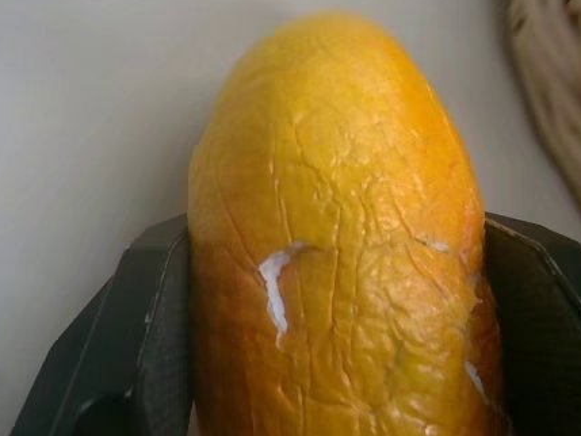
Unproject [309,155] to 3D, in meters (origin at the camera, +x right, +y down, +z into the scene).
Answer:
(0.002, -0.008, 0.072)

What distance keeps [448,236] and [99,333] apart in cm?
4.7

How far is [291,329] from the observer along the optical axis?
67 millimetres

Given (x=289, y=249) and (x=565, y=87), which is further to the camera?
(x=565, y=87)

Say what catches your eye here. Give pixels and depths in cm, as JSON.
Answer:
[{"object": "mango", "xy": [336, 312], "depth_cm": 6.7}]

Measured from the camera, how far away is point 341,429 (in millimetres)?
64

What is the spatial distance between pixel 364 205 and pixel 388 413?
2.5cm

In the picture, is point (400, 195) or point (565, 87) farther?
point (565, 87)

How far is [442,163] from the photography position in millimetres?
79

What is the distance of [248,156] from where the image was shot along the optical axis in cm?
7.3

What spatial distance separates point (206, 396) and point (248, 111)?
4.0cm

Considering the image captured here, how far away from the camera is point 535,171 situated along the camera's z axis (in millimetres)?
163

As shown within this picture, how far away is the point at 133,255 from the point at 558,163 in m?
0.141

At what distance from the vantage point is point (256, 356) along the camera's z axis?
0.222 feet

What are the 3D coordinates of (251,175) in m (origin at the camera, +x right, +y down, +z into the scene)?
(-0.005, -0.006, 0.072)

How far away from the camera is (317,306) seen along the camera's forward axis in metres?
0.067

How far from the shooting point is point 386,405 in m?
0.065
